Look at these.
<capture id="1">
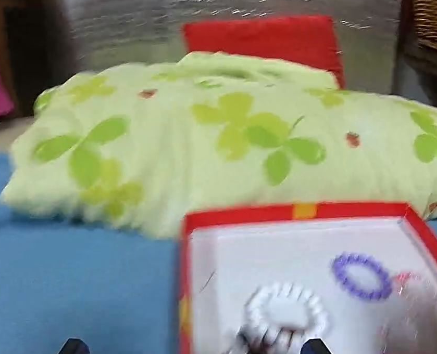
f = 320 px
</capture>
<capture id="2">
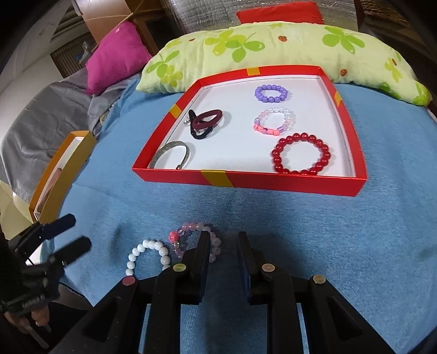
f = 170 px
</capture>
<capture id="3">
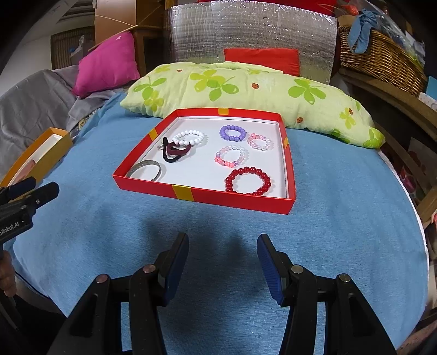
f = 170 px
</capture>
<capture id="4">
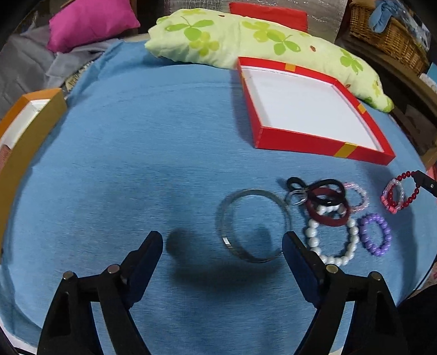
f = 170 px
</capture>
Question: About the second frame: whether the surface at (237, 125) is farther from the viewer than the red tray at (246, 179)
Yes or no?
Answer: Yes

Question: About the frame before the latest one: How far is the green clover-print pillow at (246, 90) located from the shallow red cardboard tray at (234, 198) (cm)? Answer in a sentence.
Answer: The distance is about 31.3 centimetres.

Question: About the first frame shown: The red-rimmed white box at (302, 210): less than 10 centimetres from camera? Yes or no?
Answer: No

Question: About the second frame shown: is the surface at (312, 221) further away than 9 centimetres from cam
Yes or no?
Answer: Yes

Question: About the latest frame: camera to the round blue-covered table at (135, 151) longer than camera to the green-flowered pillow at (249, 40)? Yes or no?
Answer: No

